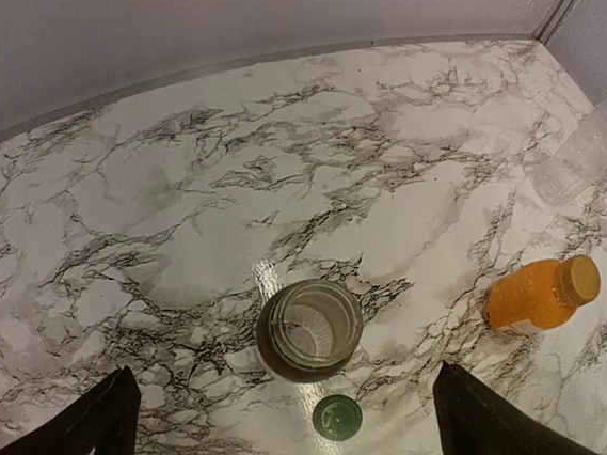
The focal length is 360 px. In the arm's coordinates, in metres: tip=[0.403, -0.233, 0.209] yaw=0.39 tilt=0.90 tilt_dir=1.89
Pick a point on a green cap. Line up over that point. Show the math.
Green cap: pixel (337, 414)
Spot straight below the gripper: (267, 382)
Offset right in the image ≈ 0.057 m
Offset up in the image ≈ -0.030 m
Image right, in the arm's axes = (cos(yaw), sin(yaw)) = (cos(0.39), sin(0.39)) = (0.925, 0.380)
Image up, in the arm's axes = (-sin(yaw), cos(yaw)) = (-0.380, 0.925)
Move = offset right × image right + offset up × image up = 0.057 × (0.925, 0.380) + (-0.030) × (-0.380, 0.925) = (0.064, -0.006) m
New position = tip + move = (0.403, -0.233) + (0.064, -0.006) = (0.467, -0.239) m
Length of the move = √(0.064² + (-0.006)²) = 0.064 m
Already lined up (within 0.02 m)? 0.064 ≥ 0.02, so no
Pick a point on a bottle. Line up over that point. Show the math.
Bottle: pixel (531, 300)
Spot straight below the gripper: (267, 382)
Offset right in the image ≈ 0.213 m
Offset up in the image ≈ 0.043 m
Image right, in the arm's axes = (cos(yaw), sin(yaw)) = (cos(0.39), sin(0.39)) = (0.925, 0.380)
Image up, in the arm's axes = (-sin(yaw), cos(yaw)) = (-0.380, 0.925)
Move = offset right × image right + offset up × image up = 0.213 × (0.925, 0.380) + 0.043 × (-0.380, 0.925) = (0.181, 0.121) m
New position = tip + move = (0.403, -0.233) + (0.181, 0.121) = (0.584, -0.112) m
Length of the move = √(0.181² + 0.121²) = 0.218 m
Already lined up (within 0.02 m)? 0.218 ≥ 0.02, so no
